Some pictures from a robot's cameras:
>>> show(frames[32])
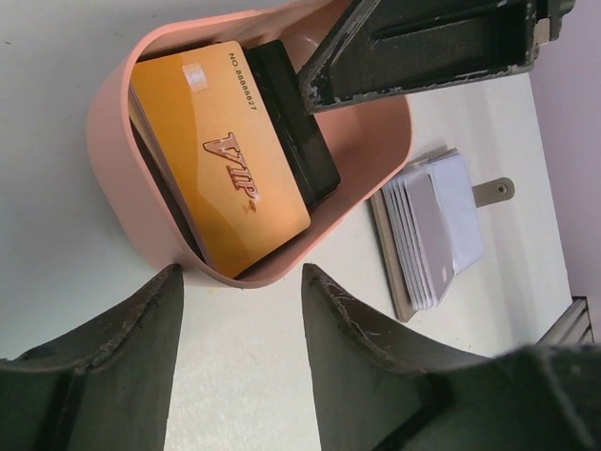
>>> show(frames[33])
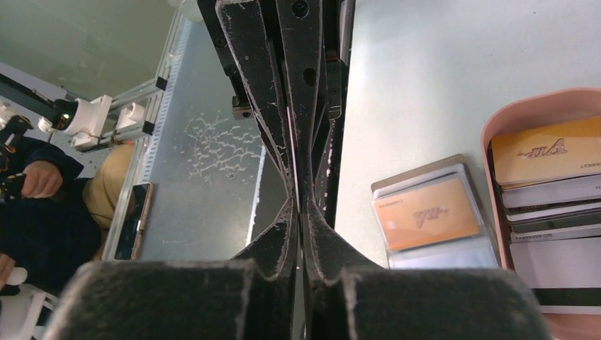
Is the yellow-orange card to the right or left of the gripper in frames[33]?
right
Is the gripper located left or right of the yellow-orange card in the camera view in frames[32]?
right
